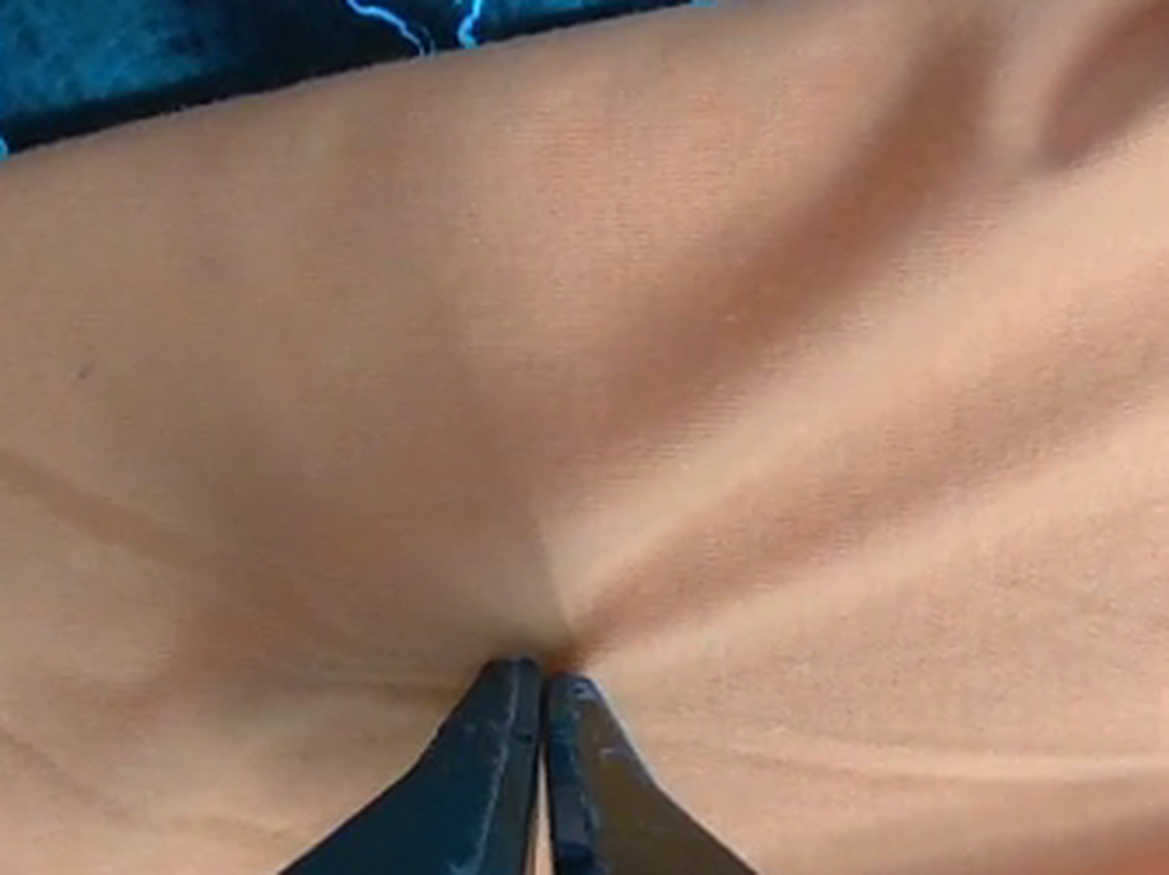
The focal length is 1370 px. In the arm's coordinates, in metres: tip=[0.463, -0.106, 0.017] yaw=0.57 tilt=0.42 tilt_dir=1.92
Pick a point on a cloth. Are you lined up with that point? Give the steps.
Cloth: at (1058, 407)
Spot straight below the gripper: (536, 693)
Gap right in the picture ≈ 0.052 m
Gap up in the picture ≈ 0.033 m
Picture right, in the arm's axes = (cos(yaw), sin(yaw)) = (cos(0.57), sin(0.57)) = (0.842, 0.540)
Picture up, in the arm's axes = (-sin(yaw), cos(yaw)) = (-0.540, 0.842)
Move = gap right × picture right + gap up × picture up = 0.052 × (0.842, 0.540) + 0.033 × (-0.540, 0.842) = (0.026, 0.056) m
Target = tip + move = (0.463, -0.106) + (0.026, 0.056) = (0.489, -0.050) m
Distance to move = √(0.026² + 0.056²) = 0.062 m
Lined up (within 0.02 m)? 0.062 ≥ 0.02, so no
